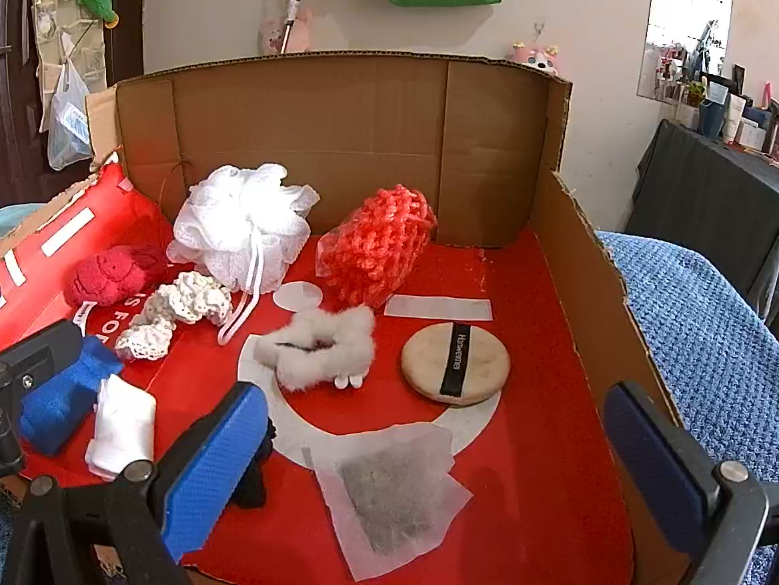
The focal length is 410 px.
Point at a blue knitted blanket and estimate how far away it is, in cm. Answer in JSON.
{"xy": [719, 338], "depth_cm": 23.2}
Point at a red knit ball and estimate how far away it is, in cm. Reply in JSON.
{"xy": [113, 275], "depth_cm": 20.3}
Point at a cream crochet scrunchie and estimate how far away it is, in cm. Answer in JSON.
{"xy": [179, 308], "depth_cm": 17.5}
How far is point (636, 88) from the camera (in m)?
1.042
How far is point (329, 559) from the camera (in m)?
0.113
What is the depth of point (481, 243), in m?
0.304
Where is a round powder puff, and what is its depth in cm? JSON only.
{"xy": [455, 362], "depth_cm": 19.3}
